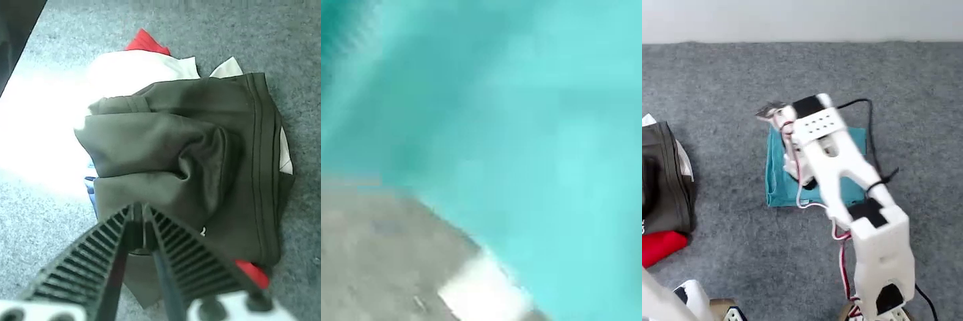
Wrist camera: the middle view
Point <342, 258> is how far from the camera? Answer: 18.3 centimetres
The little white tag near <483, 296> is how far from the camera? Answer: 17.9 centimetres
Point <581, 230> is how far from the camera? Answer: 15.3 centimetres
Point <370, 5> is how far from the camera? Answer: 14.6 centimetres
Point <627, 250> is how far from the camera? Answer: 15.3 centimetres
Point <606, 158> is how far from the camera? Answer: 14.4 centimetres
